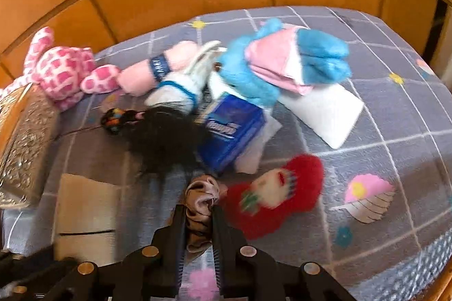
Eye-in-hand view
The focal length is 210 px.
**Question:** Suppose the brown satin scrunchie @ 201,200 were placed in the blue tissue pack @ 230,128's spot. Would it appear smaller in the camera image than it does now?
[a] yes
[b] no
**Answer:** [a]

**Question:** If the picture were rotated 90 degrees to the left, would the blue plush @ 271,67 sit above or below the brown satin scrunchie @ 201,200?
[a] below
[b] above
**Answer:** [b]

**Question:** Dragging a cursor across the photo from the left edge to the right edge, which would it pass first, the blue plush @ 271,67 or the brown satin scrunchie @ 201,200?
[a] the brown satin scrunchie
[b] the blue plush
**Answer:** [a]

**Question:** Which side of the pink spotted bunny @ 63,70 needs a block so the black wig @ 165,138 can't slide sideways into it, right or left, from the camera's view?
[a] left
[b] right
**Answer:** [b]

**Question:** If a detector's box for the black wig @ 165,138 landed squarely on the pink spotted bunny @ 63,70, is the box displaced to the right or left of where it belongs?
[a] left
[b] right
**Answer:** [a]

